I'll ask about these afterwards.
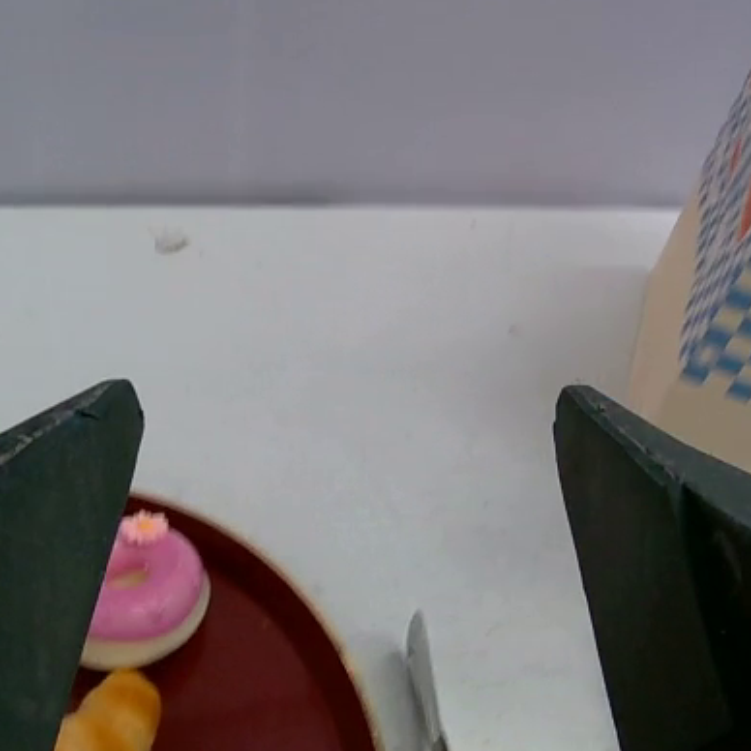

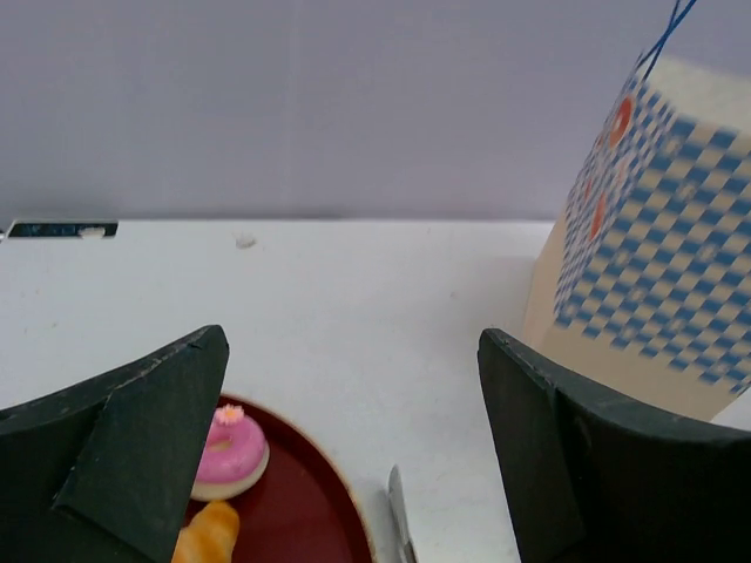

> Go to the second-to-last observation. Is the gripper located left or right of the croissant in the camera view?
right
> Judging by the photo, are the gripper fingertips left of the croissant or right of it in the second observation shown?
right
